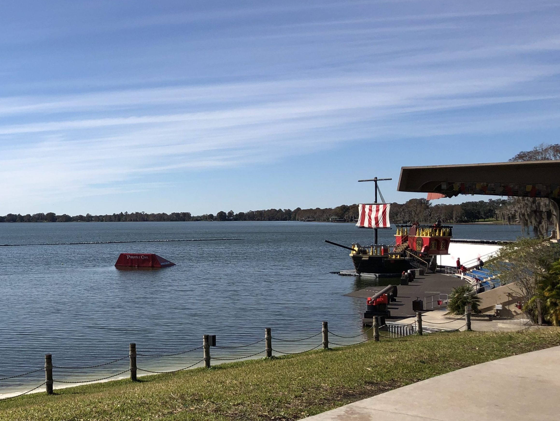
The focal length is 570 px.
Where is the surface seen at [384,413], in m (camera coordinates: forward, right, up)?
(7.77, 1.42, -2.78)

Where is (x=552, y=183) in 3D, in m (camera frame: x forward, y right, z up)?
(23.32, 11.32, 1.14)

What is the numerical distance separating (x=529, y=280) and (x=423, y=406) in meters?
16.9

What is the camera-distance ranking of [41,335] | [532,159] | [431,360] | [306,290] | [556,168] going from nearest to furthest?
[431,360] → [556,168] → [41,335] → [306,290] → [532,159]

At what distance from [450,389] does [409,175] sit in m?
17.3

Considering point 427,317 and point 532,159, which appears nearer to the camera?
point 427,317

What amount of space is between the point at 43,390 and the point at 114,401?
8830mm

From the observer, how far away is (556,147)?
77170 mm

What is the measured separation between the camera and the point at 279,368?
1399 cm

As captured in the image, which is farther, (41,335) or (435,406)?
(41,335)

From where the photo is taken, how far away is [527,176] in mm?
23664

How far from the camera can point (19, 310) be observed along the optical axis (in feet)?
124

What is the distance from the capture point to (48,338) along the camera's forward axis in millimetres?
27842

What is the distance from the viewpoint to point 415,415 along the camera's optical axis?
7.66m

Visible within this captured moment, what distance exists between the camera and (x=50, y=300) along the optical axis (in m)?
42.7

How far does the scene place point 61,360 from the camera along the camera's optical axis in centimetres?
2292

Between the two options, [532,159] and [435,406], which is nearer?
[435,406]

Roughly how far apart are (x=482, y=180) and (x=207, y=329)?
50.1ft

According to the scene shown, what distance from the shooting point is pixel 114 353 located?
24.1m

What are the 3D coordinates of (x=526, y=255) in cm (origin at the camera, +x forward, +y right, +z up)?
(2314, 1012, -183)

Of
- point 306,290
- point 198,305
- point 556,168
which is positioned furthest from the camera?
point 306,290

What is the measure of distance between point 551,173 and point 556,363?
14456 mm

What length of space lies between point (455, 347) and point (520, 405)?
5694mm
